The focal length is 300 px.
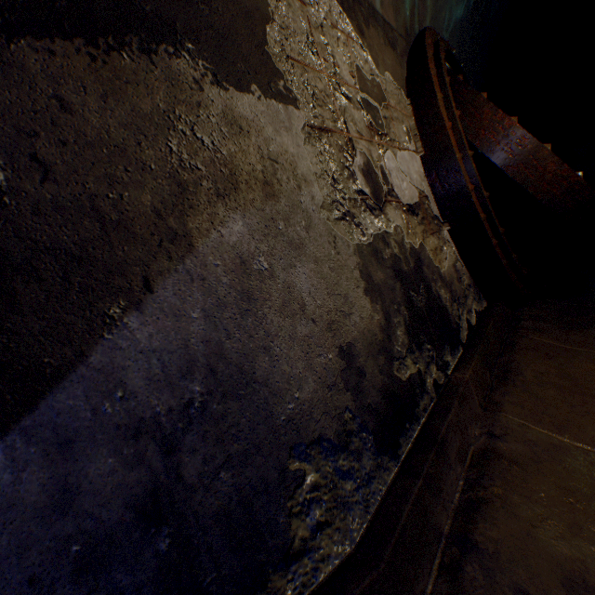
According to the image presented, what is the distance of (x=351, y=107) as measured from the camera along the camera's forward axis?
1694 mm

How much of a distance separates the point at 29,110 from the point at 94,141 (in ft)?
0.44

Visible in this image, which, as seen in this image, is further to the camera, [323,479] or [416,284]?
[416,284]

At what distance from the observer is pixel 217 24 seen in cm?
103

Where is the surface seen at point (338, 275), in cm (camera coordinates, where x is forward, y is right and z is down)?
(123, 17, -9)

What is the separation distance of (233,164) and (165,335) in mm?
573

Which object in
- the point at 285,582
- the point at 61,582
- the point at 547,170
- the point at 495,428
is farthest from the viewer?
the point at 547,170

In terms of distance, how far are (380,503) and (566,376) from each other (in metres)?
1.81

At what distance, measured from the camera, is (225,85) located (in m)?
1.00

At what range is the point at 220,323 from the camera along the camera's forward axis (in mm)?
838

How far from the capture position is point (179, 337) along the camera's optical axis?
79 centimetres

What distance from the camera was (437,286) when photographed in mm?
2035

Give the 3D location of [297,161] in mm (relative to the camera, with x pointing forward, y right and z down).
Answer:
(1203, -2, -551)

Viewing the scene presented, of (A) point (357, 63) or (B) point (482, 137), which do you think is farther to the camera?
(B) point (482, 137)

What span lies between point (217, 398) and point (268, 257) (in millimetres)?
451

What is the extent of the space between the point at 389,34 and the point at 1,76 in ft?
8.84

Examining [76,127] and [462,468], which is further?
[462,468]

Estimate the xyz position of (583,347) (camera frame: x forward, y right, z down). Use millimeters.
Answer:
(2377, 2284, 397)

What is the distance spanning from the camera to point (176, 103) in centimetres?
86

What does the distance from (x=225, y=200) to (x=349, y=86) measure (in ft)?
4.40

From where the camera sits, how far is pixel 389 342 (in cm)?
139

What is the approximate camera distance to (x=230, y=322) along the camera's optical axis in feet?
2.79

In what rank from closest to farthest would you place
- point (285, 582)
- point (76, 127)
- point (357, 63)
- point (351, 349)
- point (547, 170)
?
point (76, 127)
point (285, 582)
point (351, 349)
point (357, 63)
point (547, 170)
